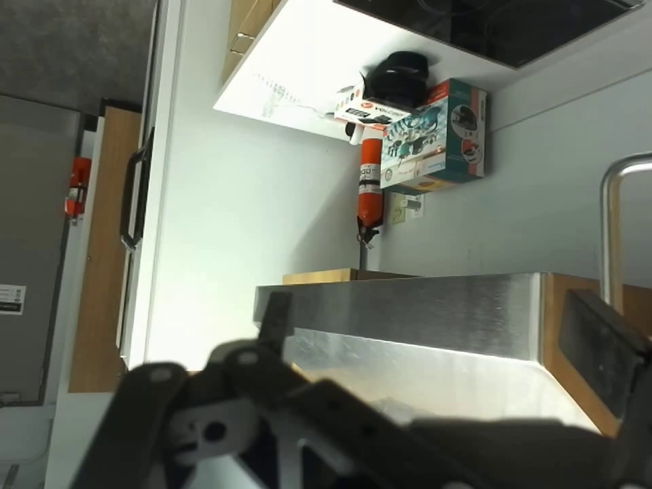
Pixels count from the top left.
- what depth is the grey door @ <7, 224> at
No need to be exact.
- 155 in
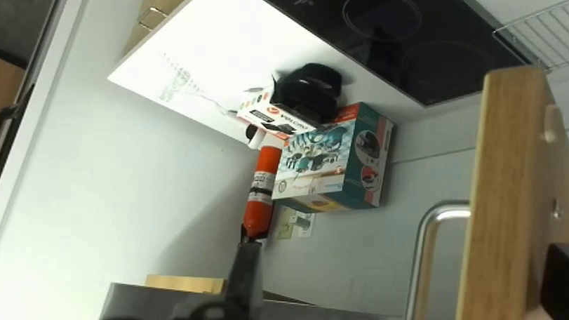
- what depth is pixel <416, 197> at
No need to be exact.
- 49 in
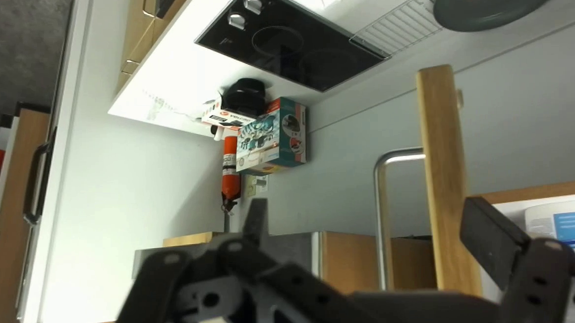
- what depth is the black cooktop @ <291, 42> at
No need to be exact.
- 41 in
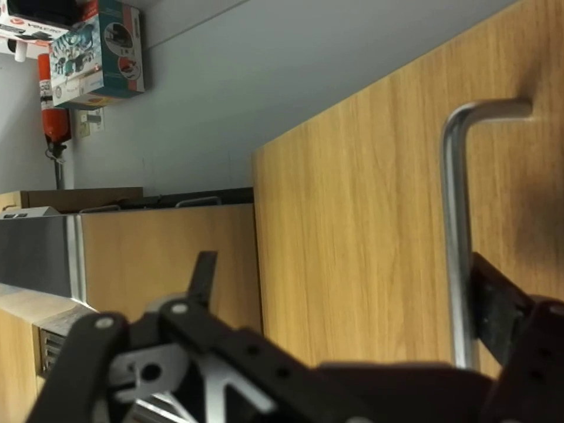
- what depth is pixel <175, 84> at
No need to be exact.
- 46 in
